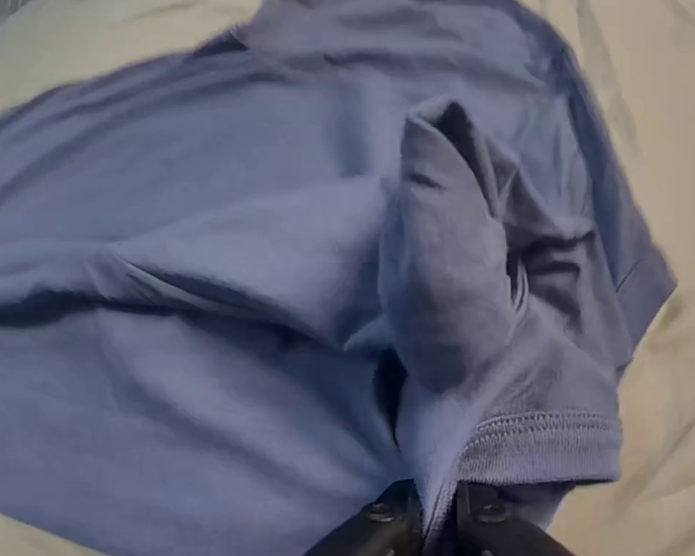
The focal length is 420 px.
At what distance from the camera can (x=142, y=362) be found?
0.148m

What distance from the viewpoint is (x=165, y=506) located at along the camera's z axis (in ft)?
0.424

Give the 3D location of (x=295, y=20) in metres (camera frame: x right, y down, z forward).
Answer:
(-0.043, -0.176, 0.257)

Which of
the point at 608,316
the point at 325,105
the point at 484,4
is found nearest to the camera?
the point at 608,316

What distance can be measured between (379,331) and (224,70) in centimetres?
23.0

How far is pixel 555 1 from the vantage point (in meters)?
0.259

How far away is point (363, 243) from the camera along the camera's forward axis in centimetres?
13.0

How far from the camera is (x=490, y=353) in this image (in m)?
0.103

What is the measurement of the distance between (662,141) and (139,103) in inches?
13.24

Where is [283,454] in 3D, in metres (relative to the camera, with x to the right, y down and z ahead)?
(-0.022, 0.055, 0.125)

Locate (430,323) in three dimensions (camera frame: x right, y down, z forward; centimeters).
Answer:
(2.0, 1.1, 10.3)

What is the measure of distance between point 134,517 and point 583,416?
0.160 m

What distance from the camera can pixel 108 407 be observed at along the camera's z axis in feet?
0.499

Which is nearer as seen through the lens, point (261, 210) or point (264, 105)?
point (261, 210)

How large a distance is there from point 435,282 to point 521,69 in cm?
18.8

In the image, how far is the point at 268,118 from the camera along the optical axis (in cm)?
22.9

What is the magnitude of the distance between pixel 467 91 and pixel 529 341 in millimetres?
158

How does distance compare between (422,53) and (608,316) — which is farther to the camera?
(422,53)

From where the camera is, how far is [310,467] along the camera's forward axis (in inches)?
4.77

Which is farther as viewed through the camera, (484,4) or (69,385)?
(484,4)

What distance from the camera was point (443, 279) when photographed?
3.99 inches

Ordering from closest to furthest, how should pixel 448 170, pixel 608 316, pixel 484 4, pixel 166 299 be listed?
pixel 448 170 < pixel 608 316 < pixel 166 299 < pixel 484 4

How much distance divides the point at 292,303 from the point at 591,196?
0.136 meters
